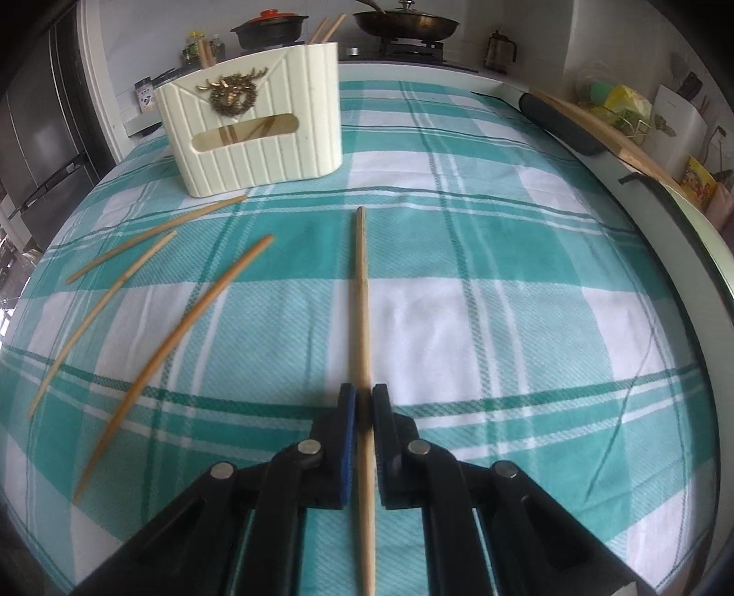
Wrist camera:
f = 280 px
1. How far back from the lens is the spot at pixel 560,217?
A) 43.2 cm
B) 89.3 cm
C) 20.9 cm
C
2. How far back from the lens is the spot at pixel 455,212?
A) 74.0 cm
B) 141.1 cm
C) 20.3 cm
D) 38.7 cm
C
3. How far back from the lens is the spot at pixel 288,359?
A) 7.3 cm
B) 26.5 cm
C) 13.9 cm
C
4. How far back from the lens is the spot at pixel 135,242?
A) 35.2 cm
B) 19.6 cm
B
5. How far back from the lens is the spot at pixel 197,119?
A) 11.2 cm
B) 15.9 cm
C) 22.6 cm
B
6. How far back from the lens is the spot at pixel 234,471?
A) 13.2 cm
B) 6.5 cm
B
